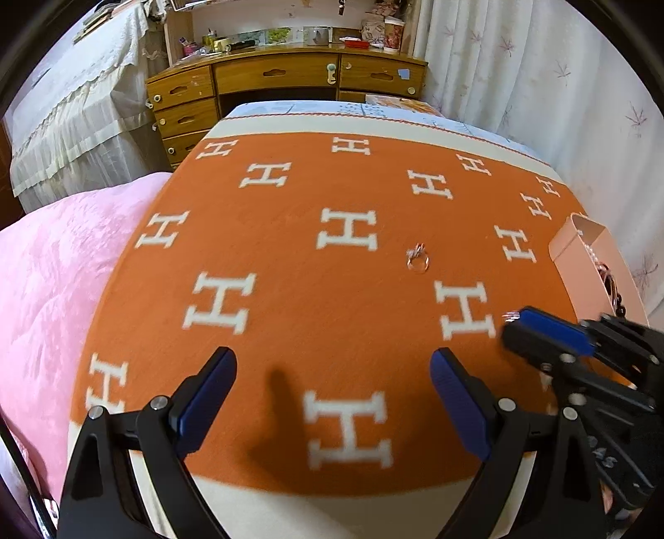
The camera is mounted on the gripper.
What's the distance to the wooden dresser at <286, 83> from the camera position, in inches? 29.9 in
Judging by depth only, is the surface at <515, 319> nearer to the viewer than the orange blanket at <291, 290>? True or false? true
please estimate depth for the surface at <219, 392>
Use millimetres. 93 mm
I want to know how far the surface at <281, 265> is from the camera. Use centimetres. 18.0 cm
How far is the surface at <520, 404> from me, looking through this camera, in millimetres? 126 mm
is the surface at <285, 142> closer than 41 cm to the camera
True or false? true
